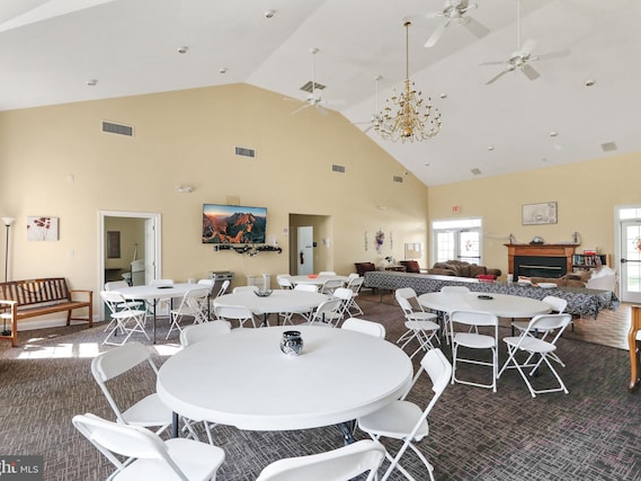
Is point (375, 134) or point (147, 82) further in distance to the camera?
point (375, 134)

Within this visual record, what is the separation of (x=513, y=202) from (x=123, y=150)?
9.80m

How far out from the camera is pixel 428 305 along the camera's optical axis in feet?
11.9

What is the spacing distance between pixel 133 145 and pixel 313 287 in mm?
4460

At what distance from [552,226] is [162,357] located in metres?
9.59

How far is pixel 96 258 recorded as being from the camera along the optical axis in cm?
623

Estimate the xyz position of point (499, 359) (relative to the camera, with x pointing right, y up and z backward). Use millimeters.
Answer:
(2112, -1407, -4085)

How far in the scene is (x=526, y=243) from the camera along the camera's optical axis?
373 inches

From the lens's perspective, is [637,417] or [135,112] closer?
[637,417]

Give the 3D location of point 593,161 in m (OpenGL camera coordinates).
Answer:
(6.67, 1.92, -8.45)

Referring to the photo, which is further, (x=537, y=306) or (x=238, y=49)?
(x=238, y=49)

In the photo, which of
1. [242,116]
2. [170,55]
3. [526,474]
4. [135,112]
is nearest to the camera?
[526,474]

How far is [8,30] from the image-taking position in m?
3.80

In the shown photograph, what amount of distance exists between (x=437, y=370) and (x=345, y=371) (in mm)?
511

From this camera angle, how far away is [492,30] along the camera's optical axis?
584cm

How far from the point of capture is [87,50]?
4555 mm

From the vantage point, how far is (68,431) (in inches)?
102

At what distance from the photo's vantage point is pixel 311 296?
4107 mm

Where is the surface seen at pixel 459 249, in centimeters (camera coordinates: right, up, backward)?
(452, -30, -1131)

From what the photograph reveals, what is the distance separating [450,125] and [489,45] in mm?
2549

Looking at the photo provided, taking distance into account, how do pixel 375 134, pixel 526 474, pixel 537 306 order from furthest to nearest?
1. pixel 375 134
2. pixel 537 306
3. pixel 526 474

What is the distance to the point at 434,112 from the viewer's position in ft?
27.2

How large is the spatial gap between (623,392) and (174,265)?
6909 millimetres
